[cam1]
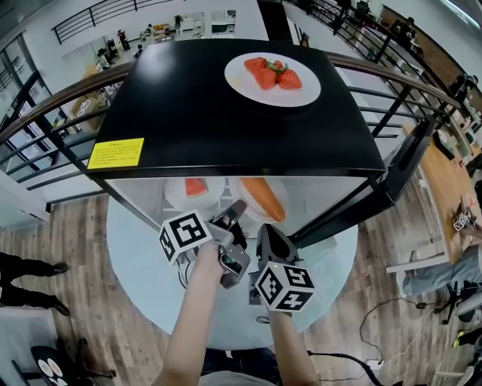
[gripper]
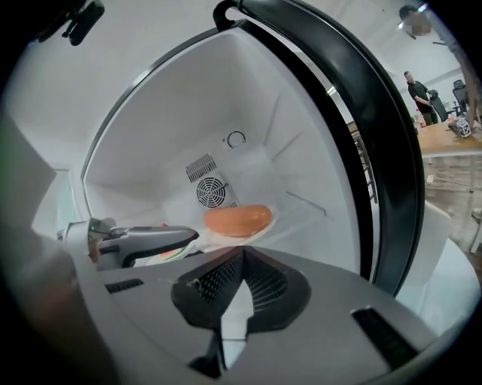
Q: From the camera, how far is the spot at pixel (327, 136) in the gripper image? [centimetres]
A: 6.8 cm.
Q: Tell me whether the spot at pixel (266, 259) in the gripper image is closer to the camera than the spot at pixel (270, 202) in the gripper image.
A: Yes.
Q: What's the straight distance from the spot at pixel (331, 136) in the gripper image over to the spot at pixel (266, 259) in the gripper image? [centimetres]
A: 10.3 cm.
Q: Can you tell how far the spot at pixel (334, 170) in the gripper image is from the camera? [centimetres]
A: 7.4 cm.
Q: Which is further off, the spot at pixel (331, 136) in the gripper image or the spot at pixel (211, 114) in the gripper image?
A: The spot at pixel (211, 114) in the gripper image.
